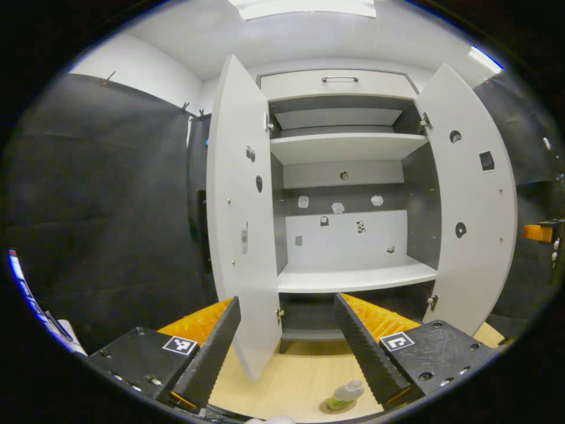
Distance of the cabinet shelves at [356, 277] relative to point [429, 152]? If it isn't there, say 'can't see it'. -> 46.1 centimeters.
